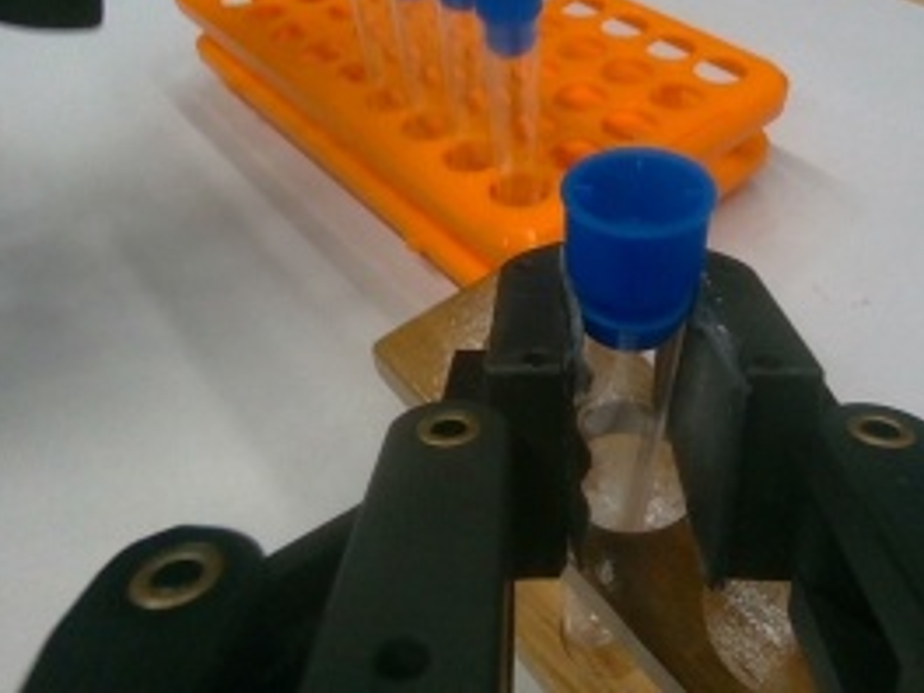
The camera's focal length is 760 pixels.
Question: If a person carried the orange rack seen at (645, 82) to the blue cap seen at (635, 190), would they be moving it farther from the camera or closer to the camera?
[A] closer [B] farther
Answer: A

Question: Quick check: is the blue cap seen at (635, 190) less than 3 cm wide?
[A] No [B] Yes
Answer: B

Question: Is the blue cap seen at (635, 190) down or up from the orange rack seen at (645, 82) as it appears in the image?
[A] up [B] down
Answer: B

